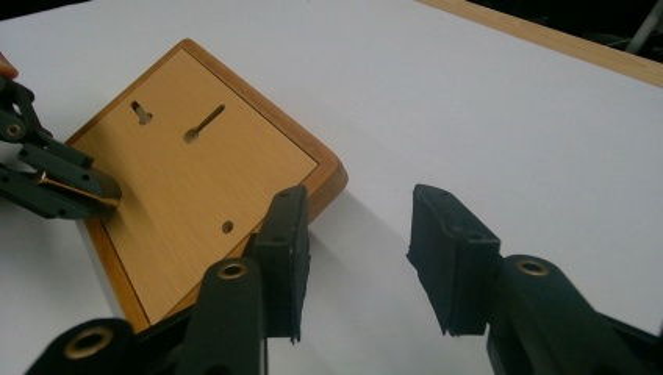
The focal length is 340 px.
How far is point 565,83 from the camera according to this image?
11.79 inches

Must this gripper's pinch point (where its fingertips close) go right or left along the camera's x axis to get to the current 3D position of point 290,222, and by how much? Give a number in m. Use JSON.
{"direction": "left", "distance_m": 0.019}

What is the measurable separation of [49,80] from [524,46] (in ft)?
1.526

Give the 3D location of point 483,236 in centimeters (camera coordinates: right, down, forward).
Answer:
(3.3, 1.1, 7.2)

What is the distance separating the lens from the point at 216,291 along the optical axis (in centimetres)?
6.3

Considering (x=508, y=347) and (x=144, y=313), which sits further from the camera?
(x=144, y=313)

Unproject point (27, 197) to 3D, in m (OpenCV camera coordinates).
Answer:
(-0.143, 0.005, 0.159)

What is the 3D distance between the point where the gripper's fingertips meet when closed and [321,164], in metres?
0.053

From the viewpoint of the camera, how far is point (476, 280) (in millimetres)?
73

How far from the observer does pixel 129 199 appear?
0.195m

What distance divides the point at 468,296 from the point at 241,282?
49mm

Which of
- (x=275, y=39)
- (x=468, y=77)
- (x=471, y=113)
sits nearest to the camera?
(x=471, y=113)

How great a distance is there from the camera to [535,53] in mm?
335

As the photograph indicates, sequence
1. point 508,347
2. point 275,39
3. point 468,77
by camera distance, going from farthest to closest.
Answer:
point 275,39, point 468,77, point 508,347

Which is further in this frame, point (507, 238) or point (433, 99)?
point (433, 99)

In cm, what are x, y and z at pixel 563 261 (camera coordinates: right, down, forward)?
(12.9, 4.1, 18.7)

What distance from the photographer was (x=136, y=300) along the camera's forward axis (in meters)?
0.163

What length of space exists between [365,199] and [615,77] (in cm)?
27.0

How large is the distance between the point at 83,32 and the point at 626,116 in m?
0.540

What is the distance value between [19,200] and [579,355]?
0.215 meters

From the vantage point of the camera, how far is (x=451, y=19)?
1.284 feet

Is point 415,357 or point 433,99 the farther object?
point 433,99

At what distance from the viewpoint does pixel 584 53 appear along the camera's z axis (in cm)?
35.1

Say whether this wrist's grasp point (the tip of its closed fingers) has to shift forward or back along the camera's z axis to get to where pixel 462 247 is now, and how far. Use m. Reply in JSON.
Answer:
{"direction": "back", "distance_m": 0.041}

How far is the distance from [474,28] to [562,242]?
277 mm

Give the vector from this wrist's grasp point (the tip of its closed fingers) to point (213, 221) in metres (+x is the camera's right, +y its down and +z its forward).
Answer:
(-0.067, 0.010, 0.057)

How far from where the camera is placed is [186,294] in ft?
0.505
